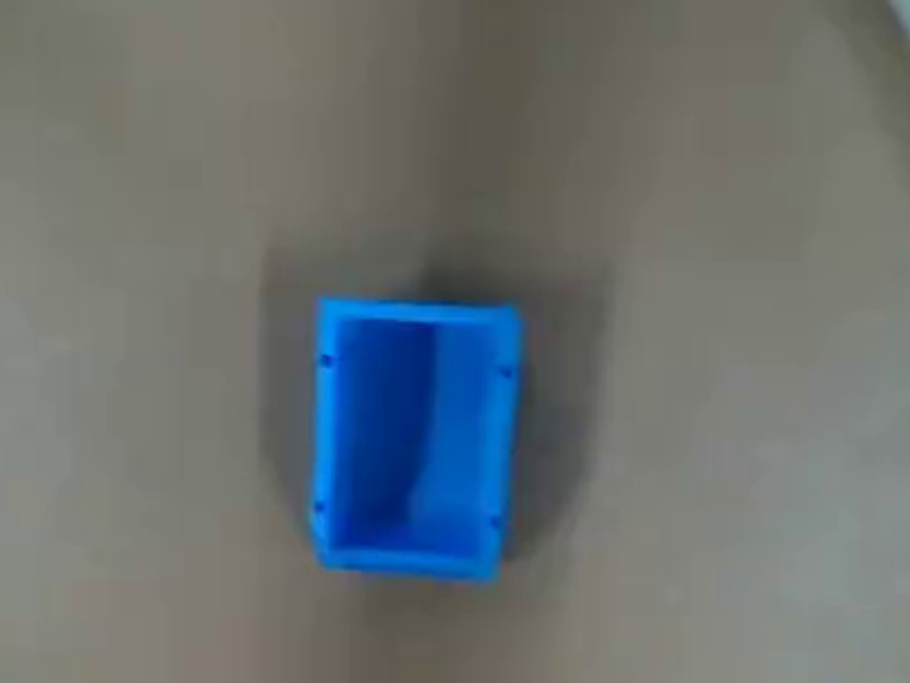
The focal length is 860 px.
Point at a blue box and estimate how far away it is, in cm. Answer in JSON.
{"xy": [418, 380], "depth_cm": 56.7}
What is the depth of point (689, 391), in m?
0.552
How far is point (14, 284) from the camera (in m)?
0.590
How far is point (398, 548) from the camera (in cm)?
55.7
